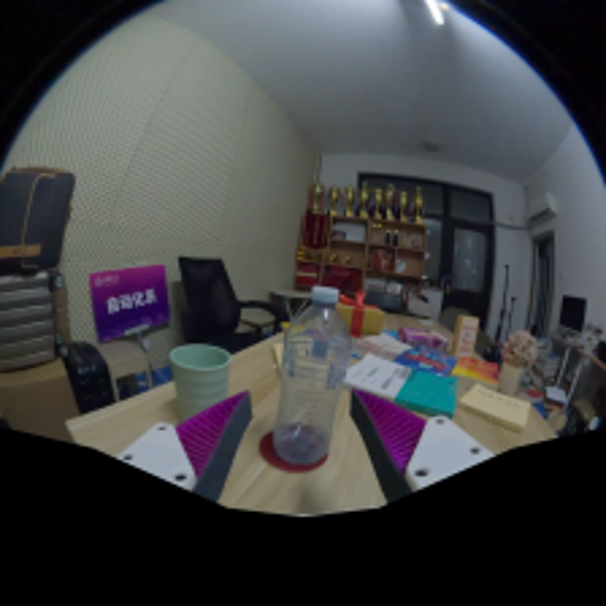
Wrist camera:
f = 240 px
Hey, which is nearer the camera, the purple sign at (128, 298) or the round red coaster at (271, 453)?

round red coaster

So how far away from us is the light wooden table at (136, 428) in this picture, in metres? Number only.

0.24

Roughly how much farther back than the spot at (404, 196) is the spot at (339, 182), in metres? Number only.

0.48

